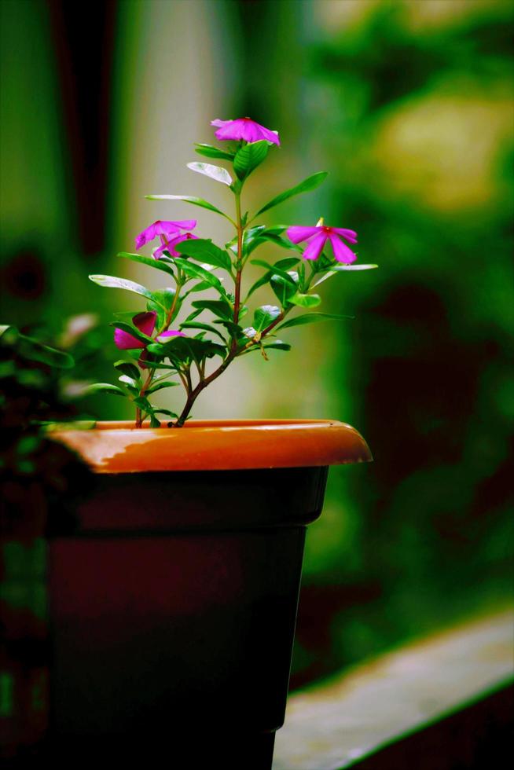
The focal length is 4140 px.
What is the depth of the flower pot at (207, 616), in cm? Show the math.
Opposite edges: (207, 422), (207, 769)
True span ≈ 19.7 cm
Span in the image = 769 - 422 = 347 px
Depth = focal length * true span / span in the image = 4140 * 19.7 / 347 = 235.0 cm
